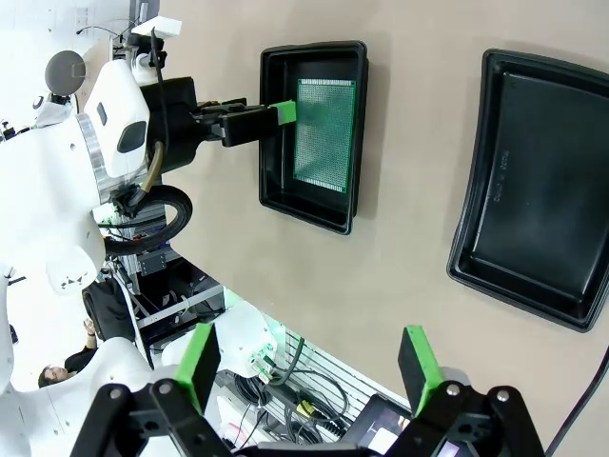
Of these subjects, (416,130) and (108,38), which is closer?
(416,130)

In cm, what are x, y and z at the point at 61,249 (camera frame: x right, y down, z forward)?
(-19.9, 0.9, 23.0)

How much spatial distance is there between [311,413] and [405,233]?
60.7 cm

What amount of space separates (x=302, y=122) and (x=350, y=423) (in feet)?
2.132

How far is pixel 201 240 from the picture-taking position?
0.629 meters

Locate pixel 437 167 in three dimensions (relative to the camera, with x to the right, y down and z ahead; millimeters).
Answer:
(120, -64, 285)

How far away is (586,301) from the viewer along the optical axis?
204mm

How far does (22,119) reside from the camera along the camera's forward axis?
200.0cm

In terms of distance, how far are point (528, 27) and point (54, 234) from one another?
41.0 cm

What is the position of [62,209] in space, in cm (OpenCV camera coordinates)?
(-18.6, -2.2, 21.6)

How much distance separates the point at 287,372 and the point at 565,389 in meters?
0.580

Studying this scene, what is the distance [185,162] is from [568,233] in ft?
1.129

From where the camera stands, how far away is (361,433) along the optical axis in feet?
1.862

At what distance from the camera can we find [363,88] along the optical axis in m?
0.288

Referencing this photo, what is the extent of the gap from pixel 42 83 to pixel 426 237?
3.165 meters

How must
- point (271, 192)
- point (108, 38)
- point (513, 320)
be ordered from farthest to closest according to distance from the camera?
point (108, 38), point (271, 192), point (513, 320)

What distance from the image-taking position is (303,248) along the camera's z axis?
1.432ft

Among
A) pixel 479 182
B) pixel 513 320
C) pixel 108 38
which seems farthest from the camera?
pixel 108 38

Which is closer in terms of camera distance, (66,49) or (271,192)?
(271,192)

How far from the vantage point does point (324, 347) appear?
18.35 inches

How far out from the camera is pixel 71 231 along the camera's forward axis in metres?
0.232

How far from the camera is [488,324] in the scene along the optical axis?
28.6 cm

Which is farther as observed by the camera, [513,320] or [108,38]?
[108,38]
